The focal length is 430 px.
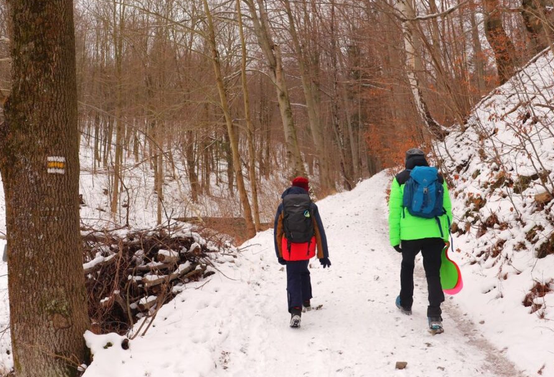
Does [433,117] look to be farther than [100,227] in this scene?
Yes

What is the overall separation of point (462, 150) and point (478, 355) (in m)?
8.16

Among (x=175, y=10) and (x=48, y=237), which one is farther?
(x=175, y=10)

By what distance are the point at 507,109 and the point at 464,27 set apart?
14468 millimetres

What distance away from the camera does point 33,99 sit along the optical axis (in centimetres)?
394

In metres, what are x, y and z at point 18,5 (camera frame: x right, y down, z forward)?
(-2.30, -1.63, 3.91)

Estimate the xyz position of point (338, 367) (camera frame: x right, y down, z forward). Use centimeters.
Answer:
(62, 181, 429)

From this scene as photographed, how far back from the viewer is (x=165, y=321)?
5229 millimetres

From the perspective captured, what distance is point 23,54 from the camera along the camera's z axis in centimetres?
393

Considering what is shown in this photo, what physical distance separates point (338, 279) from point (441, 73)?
15.9 ft

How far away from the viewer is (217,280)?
654cm

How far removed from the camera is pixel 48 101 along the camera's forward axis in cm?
398

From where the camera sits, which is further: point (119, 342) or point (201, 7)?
point (201, 7)

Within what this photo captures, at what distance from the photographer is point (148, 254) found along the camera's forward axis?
6.11 metres

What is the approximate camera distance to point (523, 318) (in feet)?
15.2

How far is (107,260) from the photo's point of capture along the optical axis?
5.64 metres

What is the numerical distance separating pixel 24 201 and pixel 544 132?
309 inches

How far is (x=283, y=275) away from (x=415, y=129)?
709cm

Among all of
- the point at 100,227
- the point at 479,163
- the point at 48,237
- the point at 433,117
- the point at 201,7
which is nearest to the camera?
the point at 48,237

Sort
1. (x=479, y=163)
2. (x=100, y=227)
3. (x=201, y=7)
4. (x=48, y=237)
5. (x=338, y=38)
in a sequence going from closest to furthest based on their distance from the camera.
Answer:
1. (x=48, y=237)
2. (x=100, y=227)
3. (x=479, y=163)
4. (x=201, y=7)
5. (x=338, y=38)

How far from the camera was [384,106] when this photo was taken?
80.6 feet

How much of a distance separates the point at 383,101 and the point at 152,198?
15.1m

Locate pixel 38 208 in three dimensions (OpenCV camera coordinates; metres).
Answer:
(-2.14, 0.18, 3.93)
